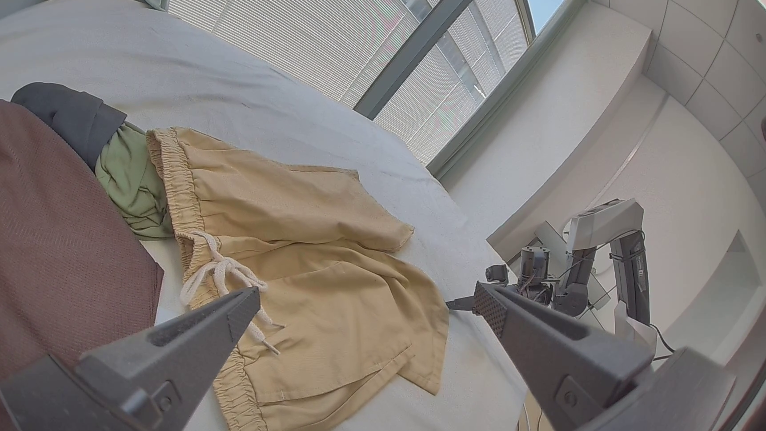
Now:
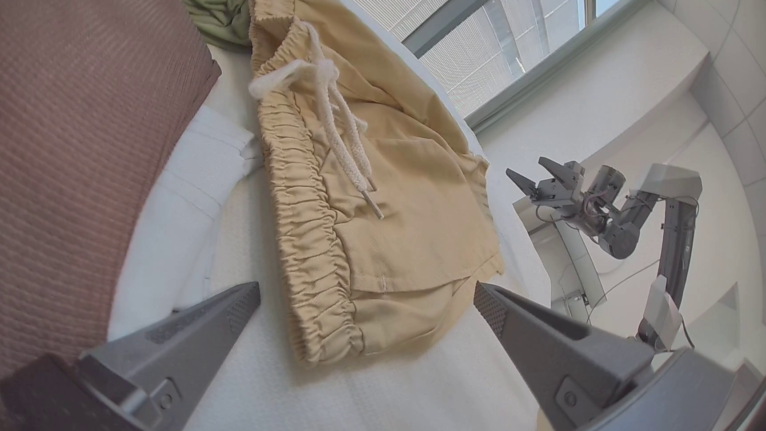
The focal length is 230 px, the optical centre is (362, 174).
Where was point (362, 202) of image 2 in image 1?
[263, 347]
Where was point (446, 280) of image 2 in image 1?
[339, 385]
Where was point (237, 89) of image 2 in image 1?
[177, 279]
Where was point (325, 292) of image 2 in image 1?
[240, 405]
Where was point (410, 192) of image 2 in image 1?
[321, 314]
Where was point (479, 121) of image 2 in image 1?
[447, 159]
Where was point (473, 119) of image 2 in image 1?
[441, 159]
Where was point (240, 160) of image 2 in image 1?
hidden
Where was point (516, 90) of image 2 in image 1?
[477, 123]
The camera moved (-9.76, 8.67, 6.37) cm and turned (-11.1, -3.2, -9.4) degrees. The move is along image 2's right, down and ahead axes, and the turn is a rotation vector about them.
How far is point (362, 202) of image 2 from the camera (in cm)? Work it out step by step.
Same point in image 1: (263, 347)
Lens distortion: too large to triangulate
Depth by eye: about 12.9 cm
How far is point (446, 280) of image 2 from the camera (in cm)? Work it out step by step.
Same point in image 1: (339, 385)
Lens distortion: too large to triangulate
Depth by eye: about 14.7 cm
